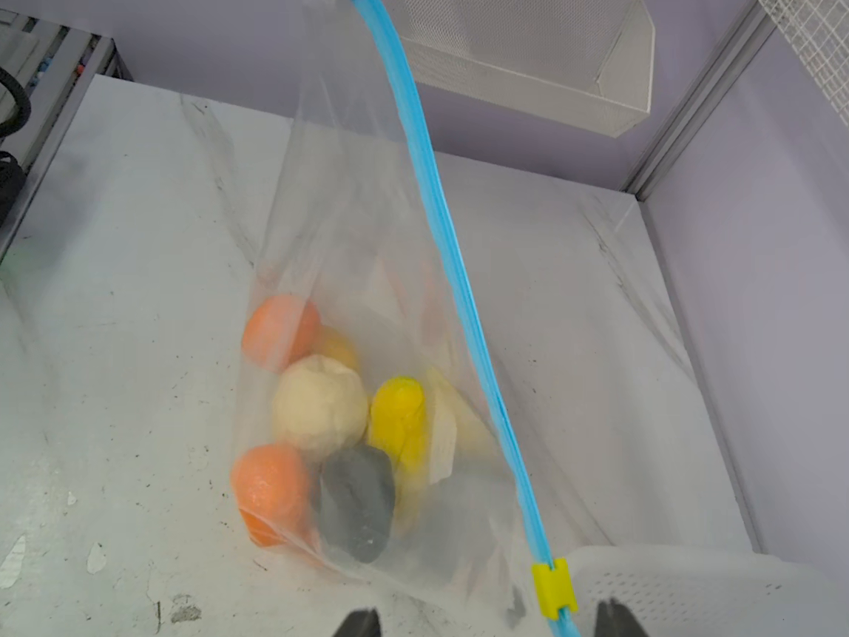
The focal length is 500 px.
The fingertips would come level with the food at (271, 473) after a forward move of 7.8 in.
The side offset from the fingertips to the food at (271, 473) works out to 5.4 in left.
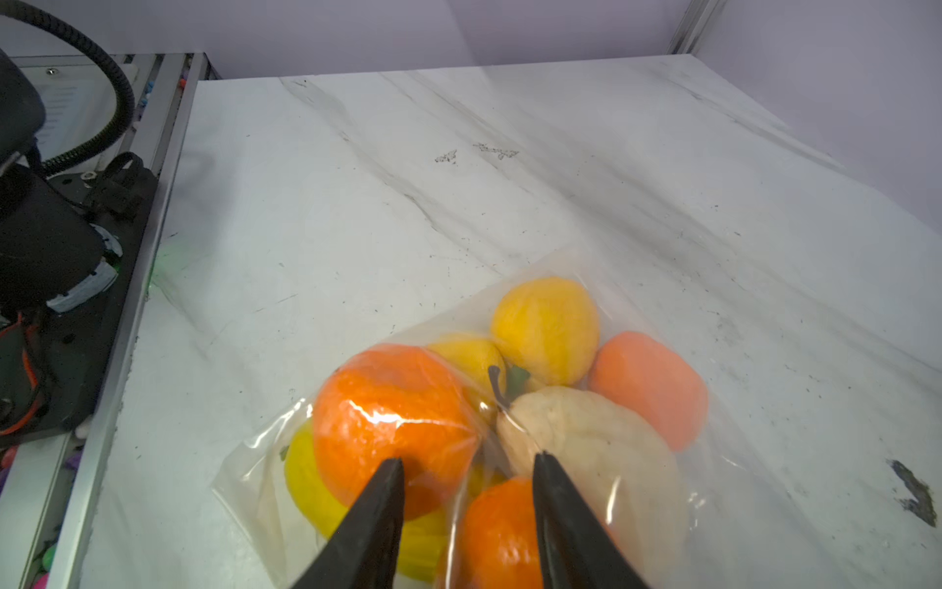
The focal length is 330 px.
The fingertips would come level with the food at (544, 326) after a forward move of 3.2 in.
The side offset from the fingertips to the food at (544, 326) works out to 1.7 in right.
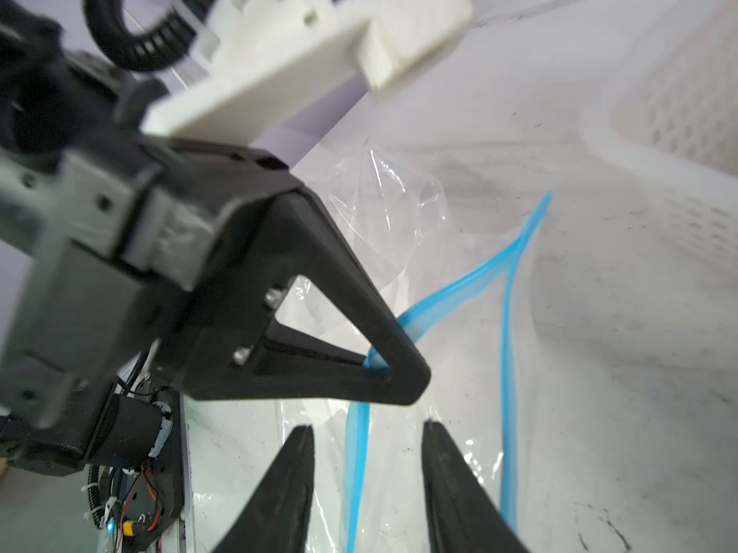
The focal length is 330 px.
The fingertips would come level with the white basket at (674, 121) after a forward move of 5.4 in.
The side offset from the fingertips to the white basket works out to 7.2 in right.
